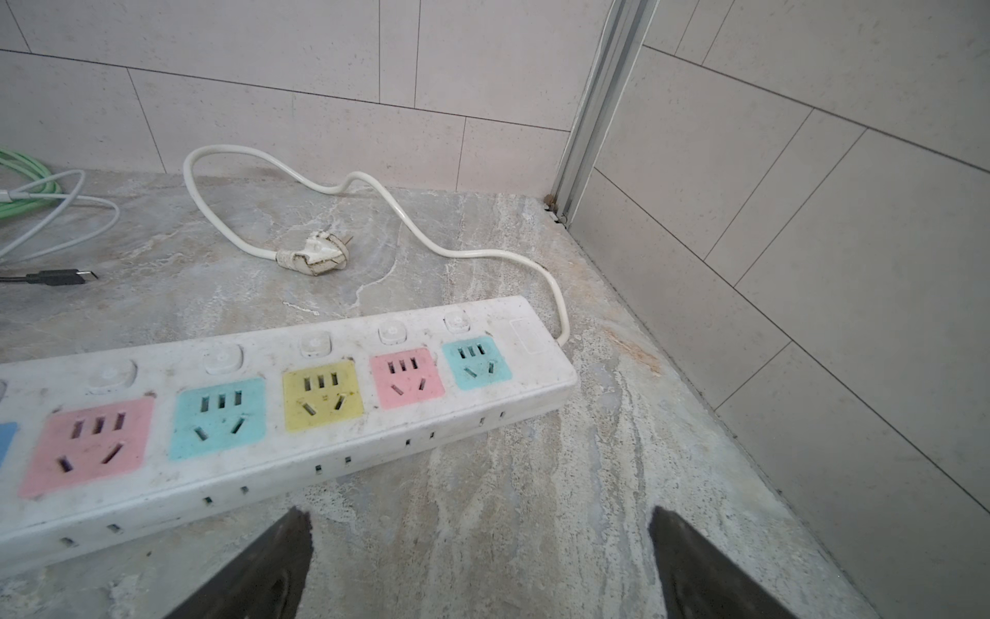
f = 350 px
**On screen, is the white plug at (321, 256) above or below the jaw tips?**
above

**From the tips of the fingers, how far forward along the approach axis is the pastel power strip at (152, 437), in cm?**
5.2

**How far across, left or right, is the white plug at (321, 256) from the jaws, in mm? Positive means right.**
-127

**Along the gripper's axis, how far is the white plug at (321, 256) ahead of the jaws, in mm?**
205

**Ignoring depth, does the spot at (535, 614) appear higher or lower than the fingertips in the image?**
lower

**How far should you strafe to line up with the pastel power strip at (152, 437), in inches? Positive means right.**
-5.6

